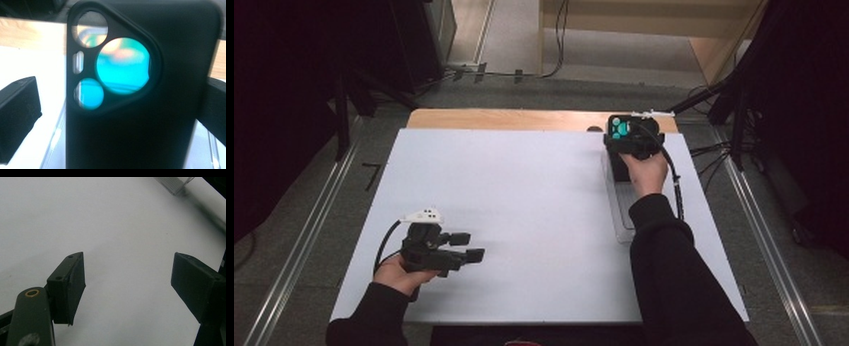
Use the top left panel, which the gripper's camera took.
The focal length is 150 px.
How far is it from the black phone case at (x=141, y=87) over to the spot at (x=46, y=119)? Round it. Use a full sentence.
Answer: Between the black phone case at (x=141, y=87) and the spot at (x=46, y=119), the distance is 0.14 m.
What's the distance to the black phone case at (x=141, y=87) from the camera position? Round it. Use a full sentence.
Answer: The black phone case at (x=141, y=87) is at a depth of 0.10 m.
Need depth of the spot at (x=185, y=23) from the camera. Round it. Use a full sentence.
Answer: The depth at the spot at (x=185, y=23) is 0.07 m.
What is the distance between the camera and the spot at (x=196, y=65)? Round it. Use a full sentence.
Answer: The distance from the camera to the spot at (x=196, y=65) comes out to 0.08 m.
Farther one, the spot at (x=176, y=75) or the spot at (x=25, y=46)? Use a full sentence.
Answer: Between the spot at (x=176, y=75) and the spot at (x=25, y=46), the one lying at greater depth is the spot at (x=25, y=46).
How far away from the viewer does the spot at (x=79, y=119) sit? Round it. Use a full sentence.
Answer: Relative to the camera, the spot at (x=79, y=119) sits at a depth of 0.09 m.
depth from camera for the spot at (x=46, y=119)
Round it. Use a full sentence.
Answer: Measured from the camera, the spot at (x=46, y=119) is 0.18 m away.
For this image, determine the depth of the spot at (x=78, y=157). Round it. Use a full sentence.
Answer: Measured from the camera, the spot at (x=78, y=157) is 0.09 m away.
